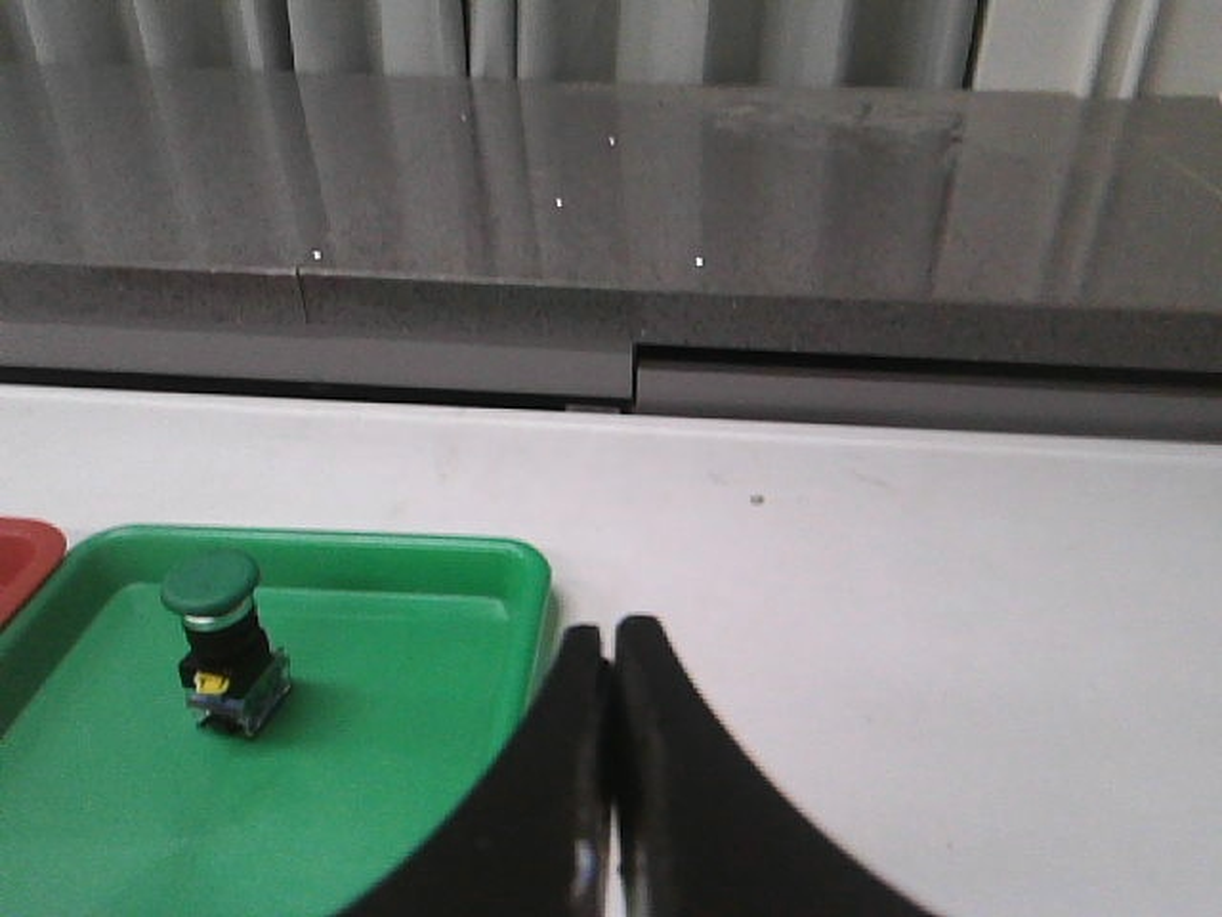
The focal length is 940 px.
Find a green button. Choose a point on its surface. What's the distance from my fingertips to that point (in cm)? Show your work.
Where the fingertips would meet: pixel (628, 694), depth ≈ 11.7 cm
Green button: pixel (210, 583), depth ≈ 38.8 cm
Ahead = object depth − fingertip depth = 38.8 − 11.7 = 27.1 cm
Right of the fingertips ≈ -16.4 cm
Down from the fingertips ≈ 2.8 cm
Distance = √(ahead² + right² + down²) = √(27.1² + (-16.4)² + 2.8²) = 31.8 cm
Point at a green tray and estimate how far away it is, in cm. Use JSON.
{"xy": [138, 810], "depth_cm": 38.6}
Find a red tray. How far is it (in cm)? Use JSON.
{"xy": [31, 545], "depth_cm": 48.9}
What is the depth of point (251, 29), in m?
1.197
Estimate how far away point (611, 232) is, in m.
0.693
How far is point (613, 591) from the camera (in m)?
0.502
